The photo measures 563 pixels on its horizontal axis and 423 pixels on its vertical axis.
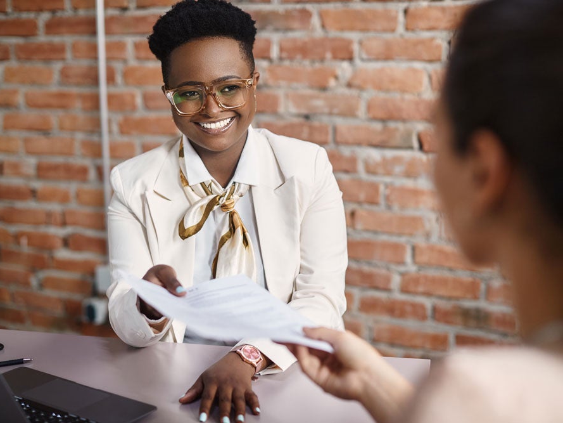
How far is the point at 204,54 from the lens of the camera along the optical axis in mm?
1296

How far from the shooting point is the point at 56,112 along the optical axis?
2.01 m

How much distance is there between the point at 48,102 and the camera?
6.61 ft

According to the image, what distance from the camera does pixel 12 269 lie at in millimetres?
2194

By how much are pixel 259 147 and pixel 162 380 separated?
723 mm

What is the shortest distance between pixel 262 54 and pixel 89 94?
2.16ft

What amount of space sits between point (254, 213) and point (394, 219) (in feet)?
1.74

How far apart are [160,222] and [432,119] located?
35.7 inches

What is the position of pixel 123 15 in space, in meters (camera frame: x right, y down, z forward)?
(-0.54, -0.67, 1.88)

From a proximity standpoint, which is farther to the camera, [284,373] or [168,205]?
[168,205]

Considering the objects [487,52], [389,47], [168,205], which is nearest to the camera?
[487,52]

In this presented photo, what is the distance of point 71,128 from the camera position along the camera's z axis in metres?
2.00

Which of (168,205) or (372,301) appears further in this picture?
(372,301)

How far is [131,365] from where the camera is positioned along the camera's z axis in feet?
3.33

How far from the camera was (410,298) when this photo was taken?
5.81ft

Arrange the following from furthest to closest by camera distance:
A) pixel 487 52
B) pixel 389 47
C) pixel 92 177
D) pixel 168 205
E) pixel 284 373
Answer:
pixel 92 177 → pixel 389 47 → pixel 168 205 → pixel 284 373 → pixel 487 52

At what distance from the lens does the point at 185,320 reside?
2.37ft

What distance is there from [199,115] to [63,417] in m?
0.75

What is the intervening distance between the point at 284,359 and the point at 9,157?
1.59 meters

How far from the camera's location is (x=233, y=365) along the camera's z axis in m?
0.96

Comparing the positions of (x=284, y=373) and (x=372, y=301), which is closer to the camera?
(x=284, y=373)

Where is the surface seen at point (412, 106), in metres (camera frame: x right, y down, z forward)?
(0.40, -0.32, 1.67)

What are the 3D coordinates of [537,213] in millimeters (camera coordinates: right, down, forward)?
(226, 2, 478)
